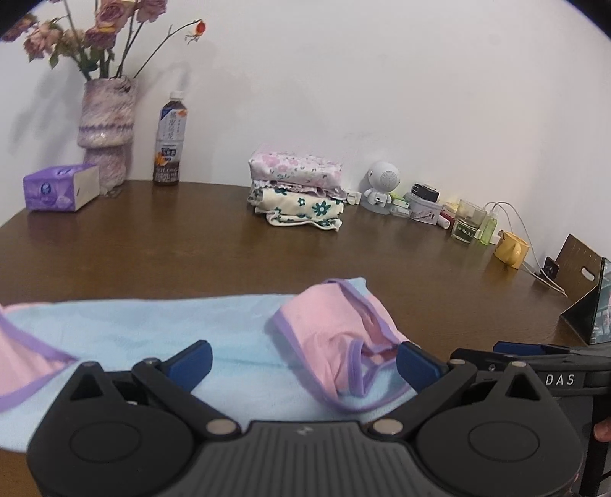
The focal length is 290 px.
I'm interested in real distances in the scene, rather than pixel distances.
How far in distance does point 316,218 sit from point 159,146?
372mm

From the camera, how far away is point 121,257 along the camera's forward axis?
29.2 cm

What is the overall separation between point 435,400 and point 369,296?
0.712ft

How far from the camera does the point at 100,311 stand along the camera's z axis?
0.20 metres

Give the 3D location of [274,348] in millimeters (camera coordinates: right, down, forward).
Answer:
(-25, 57, 221)

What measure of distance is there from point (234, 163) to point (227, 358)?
551 millimetres

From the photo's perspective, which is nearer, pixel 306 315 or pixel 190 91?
pixel 306 315

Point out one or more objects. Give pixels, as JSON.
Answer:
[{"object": "mesh-textured blue garment", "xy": [160, 337]}]

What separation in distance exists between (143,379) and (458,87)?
96.4cm

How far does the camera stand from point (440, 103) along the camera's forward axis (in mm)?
645

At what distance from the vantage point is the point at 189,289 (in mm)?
279

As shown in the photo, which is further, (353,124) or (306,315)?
(353,124)

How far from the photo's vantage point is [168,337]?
0.662 feet

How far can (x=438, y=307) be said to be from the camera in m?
0.36

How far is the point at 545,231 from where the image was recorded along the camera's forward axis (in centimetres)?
105.9

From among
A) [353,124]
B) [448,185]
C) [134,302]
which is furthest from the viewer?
[448,185]

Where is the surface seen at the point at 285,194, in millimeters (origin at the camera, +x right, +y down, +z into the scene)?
(-33, -139, 466)

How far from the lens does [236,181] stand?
0.65m
